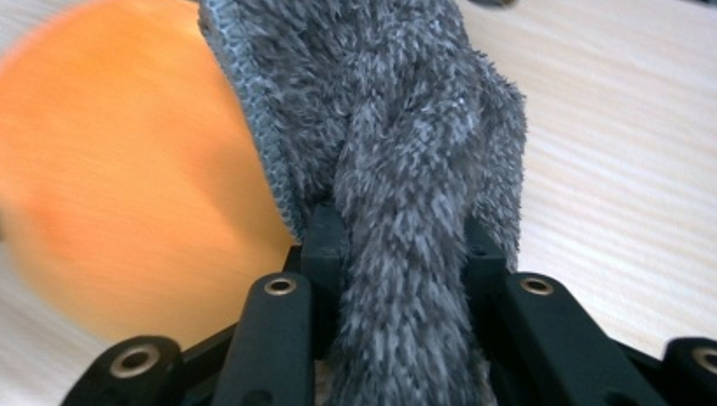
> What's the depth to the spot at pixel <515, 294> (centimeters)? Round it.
7
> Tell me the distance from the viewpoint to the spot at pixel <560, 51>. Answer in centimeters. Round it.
29
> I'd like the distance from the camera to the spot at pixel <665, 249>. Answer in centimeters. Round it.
20
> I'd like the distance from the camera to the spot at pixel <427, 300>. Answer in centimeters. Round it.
7
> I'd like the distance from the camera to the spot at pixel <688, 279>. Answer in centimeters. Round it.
19
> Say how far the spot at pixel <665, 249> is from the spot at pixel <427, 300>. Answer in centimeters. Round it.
20
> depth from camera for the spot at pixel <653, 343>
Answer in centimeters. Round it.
18
